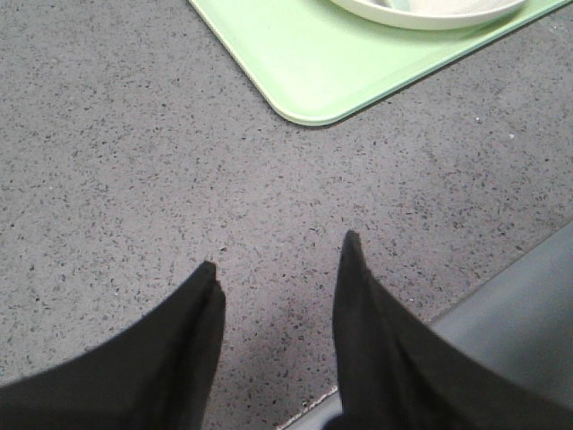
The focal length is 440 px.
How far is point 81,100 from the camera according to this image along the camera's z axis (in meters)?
0.313

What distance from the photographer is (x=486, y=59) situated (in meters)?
0.341

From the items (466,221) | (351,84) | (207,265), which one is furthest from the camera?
(351,84)

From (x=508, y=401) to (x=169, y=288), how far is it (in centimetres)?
20.9

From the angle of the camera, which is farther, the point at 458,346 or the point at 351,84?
the point at 351,84

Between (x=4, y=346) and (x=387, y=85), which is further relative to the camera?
(x=387, y=85)

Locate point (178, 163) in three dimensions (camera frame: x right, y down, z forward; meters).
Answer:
(-0.072, -0.021, 0.289)

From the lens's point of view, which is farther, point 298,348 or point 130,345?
point 298,348

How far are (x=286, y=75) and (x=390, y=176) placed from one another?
0.360ft

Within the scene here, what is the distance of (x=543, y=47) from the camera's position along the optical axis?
34.9cm

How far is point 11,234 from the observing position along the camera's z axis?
0.262m

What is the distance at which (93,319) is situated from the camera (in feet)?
0.783

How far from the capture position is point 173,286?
9.78 inches

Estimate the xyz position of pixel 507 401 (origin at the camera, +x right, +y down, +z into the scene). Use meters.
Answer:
(0.032, 0.030, 0.065)

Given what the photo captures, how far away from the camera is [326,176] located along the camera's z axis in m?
0.286

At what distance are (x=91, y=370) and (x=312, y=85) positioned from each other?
279 mm

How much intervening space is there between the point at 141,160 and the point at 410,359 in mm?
248

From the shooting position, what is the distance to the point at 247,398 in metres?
0.221

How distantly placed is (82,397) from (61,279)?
213mm

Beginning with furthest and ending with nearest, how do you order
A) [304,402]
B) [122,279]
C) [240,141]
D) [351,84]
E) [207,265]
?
[351,84]
[240,141]
[122,279]
[304,402]
[207,265]

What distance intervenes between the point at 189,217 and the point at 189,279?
0.168 metres

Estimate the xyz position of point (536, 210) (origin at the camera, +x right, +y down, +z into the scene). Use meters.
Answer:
(0.156, 0.010, 0.277)

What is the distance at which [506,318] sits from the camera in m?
0.241
